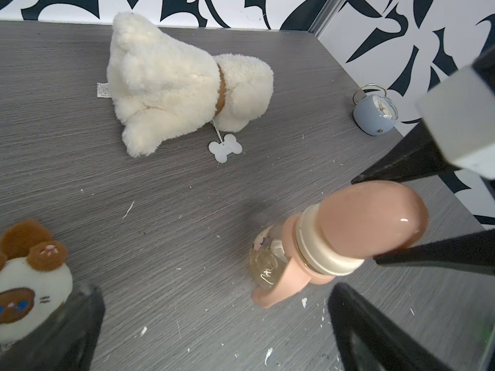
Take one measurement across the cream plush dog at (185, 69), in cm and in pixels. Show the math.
Actual size ≈ 18.7 cm
Edge pixels: (109, 90), (241, 55)
Size in the image = √((241 - 109)² + (90 - 55)²) = 137 px
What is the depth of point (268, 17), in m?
0.672
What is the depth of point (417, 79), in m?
0.624
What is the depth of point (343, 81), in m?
0.649
